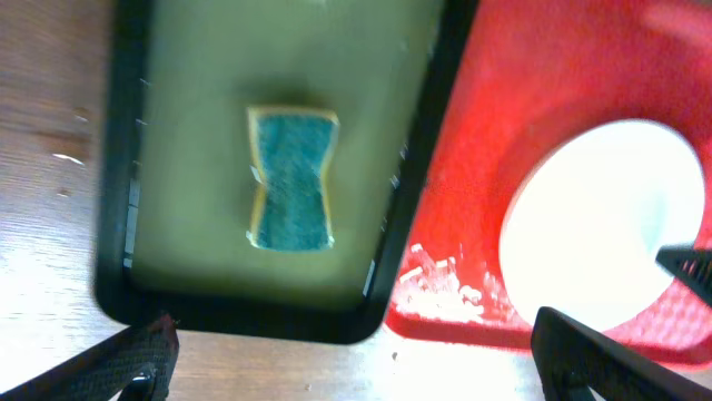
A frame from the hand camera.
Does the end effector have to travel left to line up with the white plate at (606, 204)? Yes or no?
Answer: no
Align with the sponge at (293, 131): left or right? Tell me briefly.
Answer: Left.
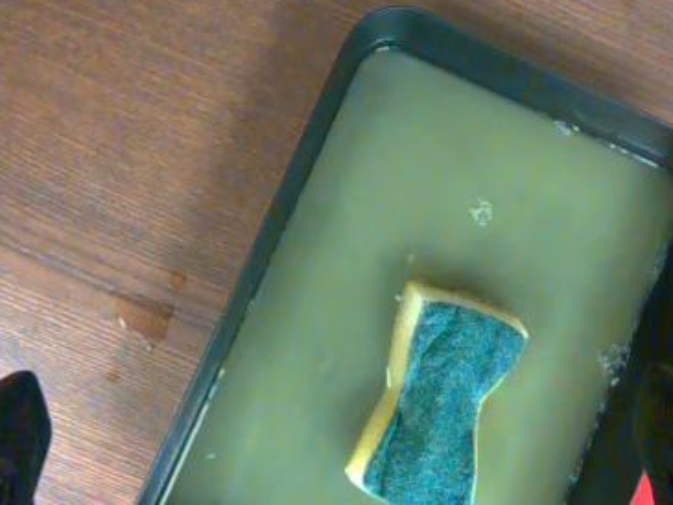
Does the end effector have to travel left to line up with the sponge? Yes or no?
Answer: no
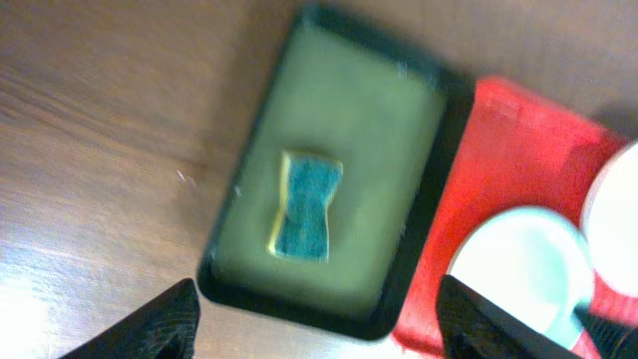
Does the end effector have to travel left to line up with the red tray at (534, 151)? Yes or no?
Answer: no
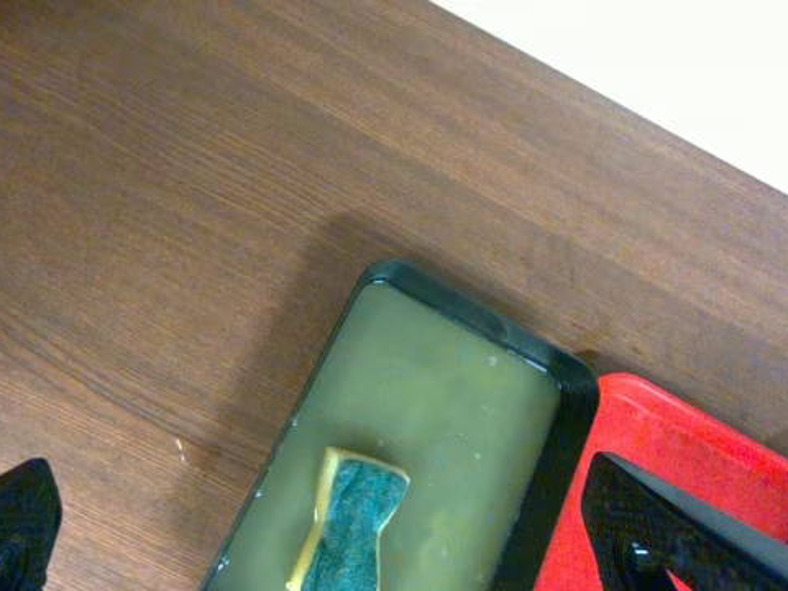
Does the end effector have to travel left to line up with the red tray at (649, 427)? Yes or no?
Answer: no
